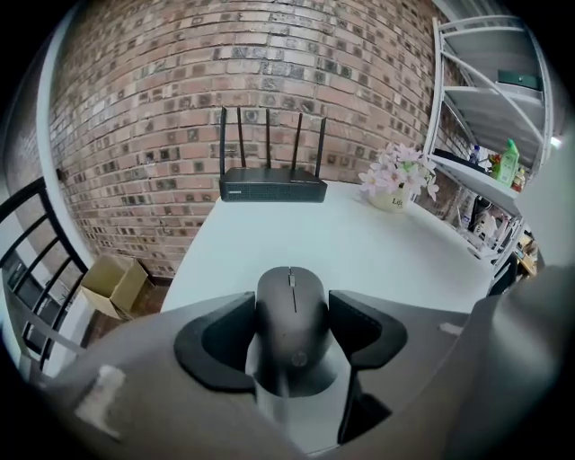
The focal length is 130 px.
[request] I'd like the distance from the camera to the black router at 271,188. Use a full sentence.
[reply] Seen from the camera, the black router at 271,188 lies at a depth of 277 mm.
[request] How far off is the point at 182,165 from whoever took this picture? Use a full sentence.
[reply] Relative to the camera, the point at 182,165 sits at a depth of 415 mm.
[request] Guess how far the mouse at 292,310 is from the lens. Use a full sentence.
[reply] The distance between the lens and the mouse at 292,310 is 67 mm.
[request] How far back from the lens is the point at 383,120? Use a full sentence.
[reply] Along the camera's viewing axis, the point at 383,120 is 431 mm out.
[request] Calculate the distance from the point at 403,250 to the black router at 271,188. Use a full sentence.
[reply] The actual distance between the point at 403,250 and the black router at 271,188 is close to 284 mm.
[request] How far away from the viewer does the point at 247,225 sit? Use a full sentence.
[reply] Measured from the camera, the point at 247,225 is 214 mm away.
